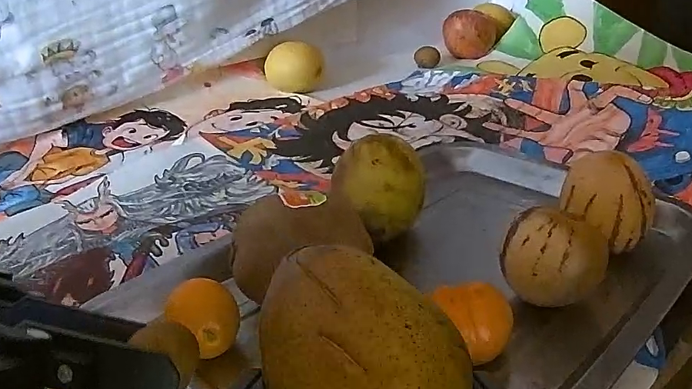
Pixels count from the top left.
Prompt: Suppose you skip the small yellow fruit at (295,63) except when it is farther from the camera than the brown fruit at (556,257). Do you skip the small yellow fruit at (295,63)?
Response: No.

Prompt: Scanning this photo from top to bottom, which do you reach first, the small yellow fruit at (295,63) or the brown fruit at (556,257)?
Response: The small yellow fruit.

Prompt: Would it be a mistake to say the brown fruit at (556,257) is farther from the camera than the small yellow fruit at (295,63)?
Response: Yes.

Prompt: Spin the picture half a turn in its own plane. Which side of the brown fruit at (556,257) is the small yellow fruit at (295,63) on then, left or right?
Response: Right.

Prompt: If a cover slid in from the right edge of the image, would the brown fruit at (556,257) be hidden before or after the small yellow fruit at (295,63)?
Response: Before.

